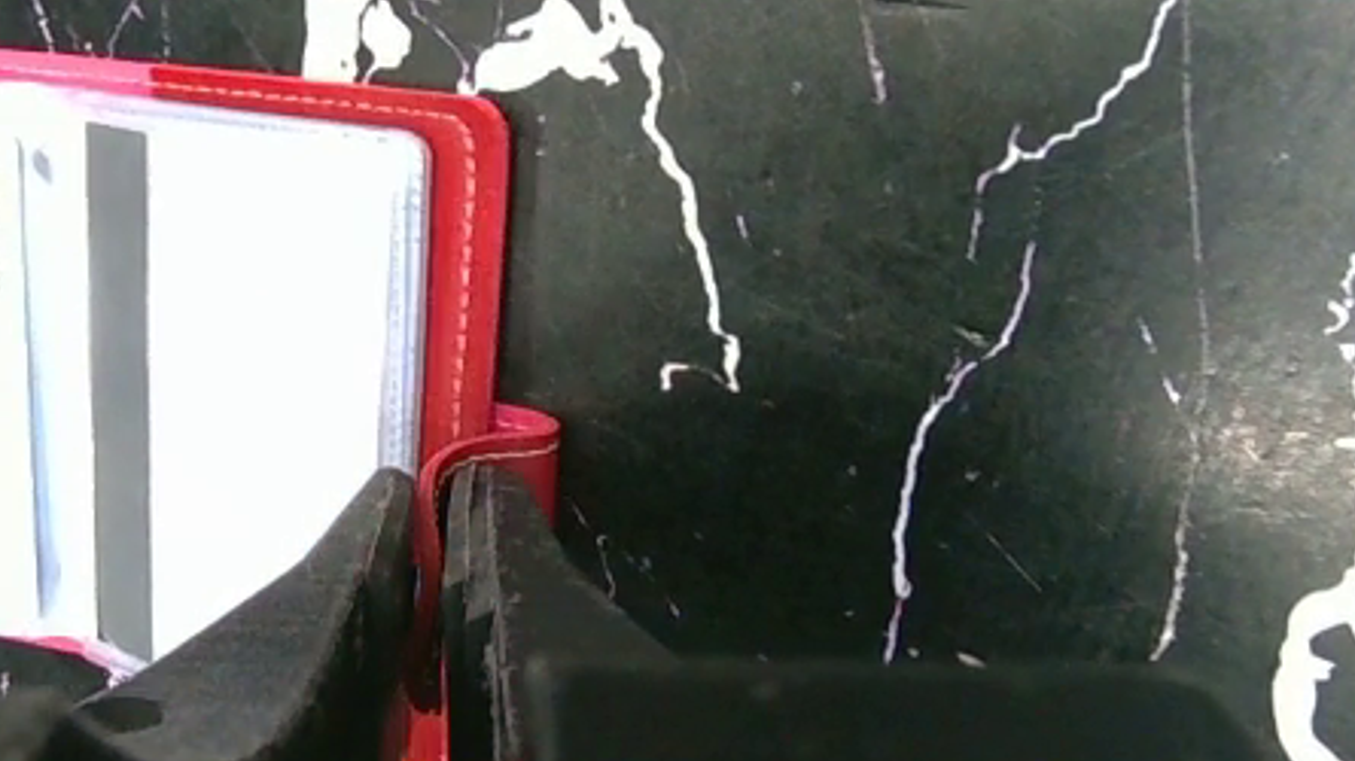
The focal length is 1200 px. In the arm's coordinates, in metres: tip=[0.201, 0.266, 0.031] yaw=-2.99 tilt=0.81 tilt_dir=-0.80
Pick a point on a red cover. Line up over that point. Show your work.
Red cover: pixel (461, 427)
Where the gripper would land: (495, 456)
Offset right in the picture ≈ -0.004 m
Offset up in the picture ≈ 0.004 m
Picture right, in the arm's axes = (cos(yaw), sin(yaw)) = (cos(-2.99), sin(-2.99)) = (-0.989, -0.151)
Picture up, in the arm's axes = (-sin(yaw), cos(yaw)) = (0.151, -0.989)
Move = offset right × picture right + offset up × picture up = -0.004 × (-0.989, -0.151) + 0.004 × (0.151, -0.989) = (0.005, -0.003) m
Target = tip + move = (0.201, 0.266) + (0.005, -0.003) = (0.206, 0.263) m
Length of the move = √(0.005² + (-0.003)²) = 0.006 m
Lined up before moving (within 0.02 m)? 0.006 < 0.02, so yes
